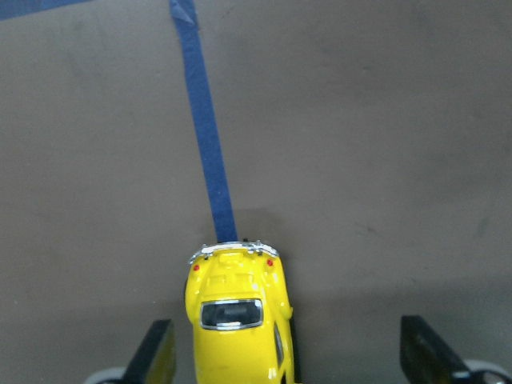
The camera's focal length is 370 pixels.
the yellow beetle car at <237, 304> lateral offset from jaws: left: 2.0 cm
